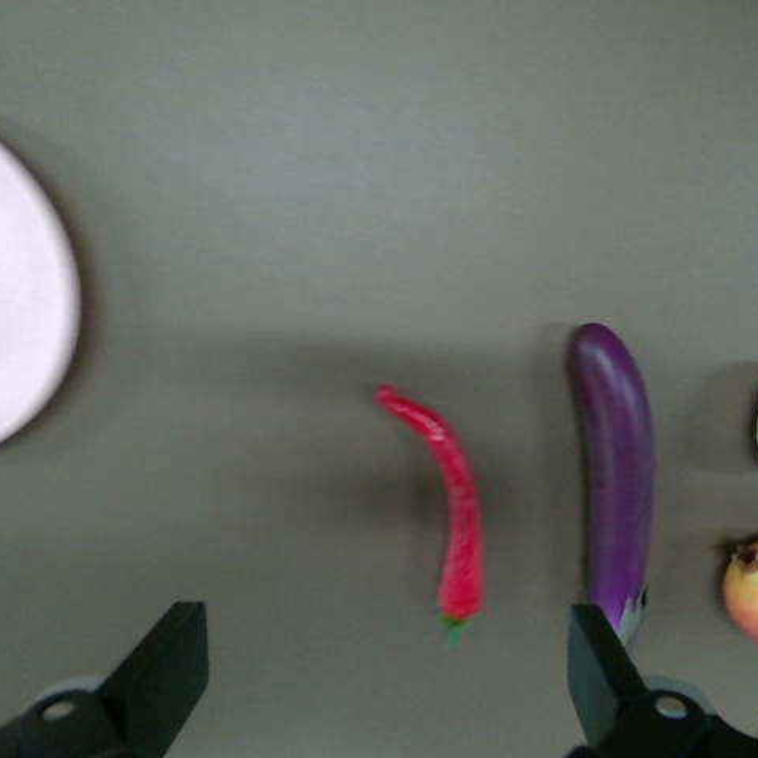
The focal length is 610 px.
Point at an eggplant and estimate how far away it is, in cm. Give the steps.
Position in the image: (615, 409)
Endpoints: (586, 486), (652, 481)
Apparent size = √((652 − 586)² + (486 − 481)²) = 66 px
Actual size ≈ 4.0 cm
Distance from the camera = focal length × actual size ÷ apparent size = 610 × 4.0 ÷ 66 = 37.0 cm
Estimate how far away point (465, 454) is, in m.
0.390
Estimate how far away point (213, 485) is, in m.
0.376
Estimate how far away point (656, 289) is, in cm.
38.3
